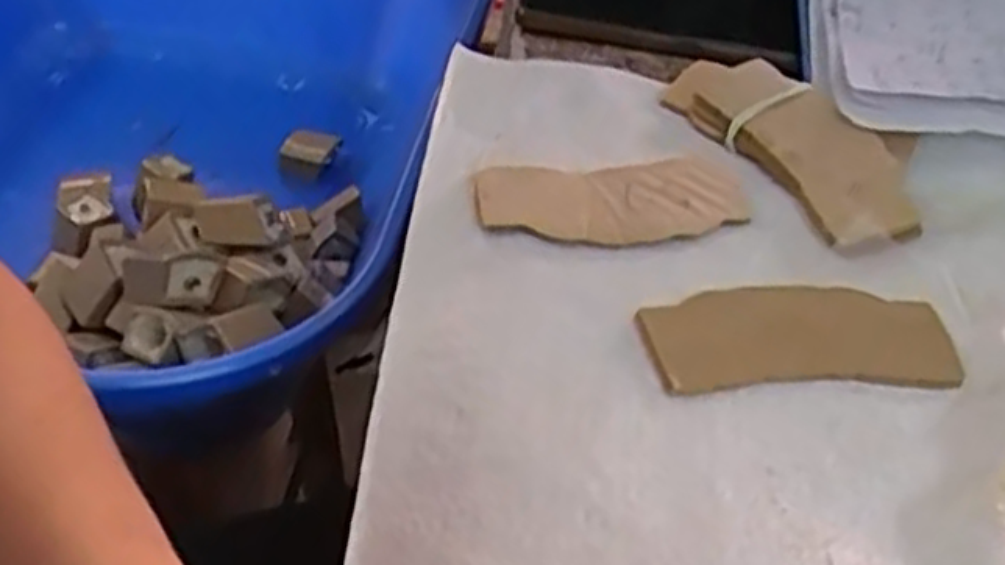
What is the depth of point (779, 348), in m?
0.377
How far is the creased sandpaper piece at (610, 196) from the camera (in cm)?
42.3
